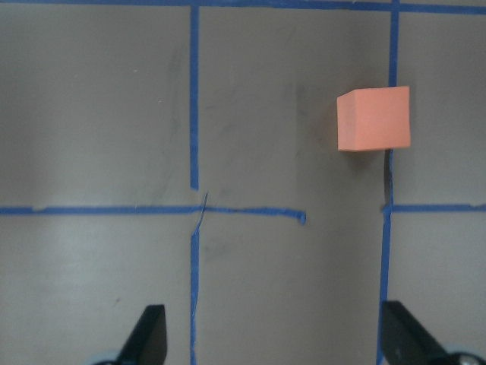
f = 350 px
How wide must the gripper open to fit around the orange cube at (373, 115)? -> 8 cm.
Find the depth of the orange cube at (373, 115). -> 36 cm.
